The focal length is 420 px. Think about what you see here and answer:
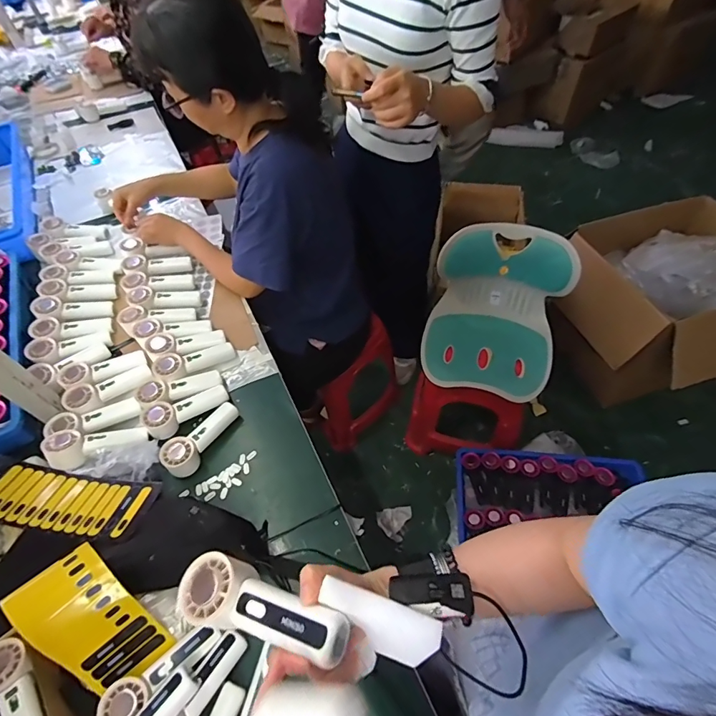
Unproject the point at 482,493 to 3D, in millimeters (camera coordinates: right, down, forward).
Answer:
(375, 407, 1268)

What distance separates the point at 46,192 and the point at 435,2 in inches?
47.26

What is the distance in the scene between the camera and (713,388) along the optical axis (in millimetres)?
1567

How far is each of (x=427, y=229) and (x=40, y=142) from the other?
1.365m

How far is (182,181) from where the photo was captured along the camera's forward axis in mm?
1127

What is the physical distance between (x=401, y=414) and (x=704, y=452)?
3.315 ft

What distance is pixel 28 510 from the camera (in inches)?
25.71

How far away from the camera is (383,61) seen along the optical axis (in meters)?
0.859

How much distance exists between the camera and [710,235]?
140.9 cm

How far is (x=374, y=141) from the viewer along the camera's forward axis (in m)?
1.029

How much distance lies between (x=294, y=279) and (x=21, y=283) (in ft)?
2.193

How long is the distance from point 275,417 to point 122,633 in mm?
388

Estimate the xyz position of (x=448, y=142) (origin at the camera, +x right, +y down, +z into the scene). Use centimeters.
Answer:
(38.6, -91.8, 180.2)

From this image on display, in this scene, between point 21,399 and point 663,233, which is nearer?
point 21,399

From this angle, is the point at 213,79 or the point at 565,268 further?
the point at 565,268

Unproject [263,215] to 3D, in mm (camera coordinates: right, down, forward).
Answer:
(-181, -271, 805)

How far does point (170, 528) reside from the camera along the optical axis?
609mm

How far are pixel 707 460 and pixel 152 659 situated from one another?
1.641 metres

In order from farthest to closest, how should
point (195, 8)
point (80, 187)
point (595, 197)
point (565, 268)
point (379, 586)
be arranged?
1. point (595, 197)
2. point (80, 187)
3. point (565, 268)
4. point (195, 8)
5. point (379, 586)

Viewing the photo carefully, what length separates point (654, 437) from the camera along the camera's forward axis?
58.50 inches

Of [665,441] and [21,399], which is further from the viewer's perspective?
[665,441]

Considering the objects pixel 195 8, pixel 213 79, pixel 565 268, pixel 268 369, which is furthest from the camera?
pixel 565 268

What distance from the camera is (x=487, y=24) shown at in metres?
0.756
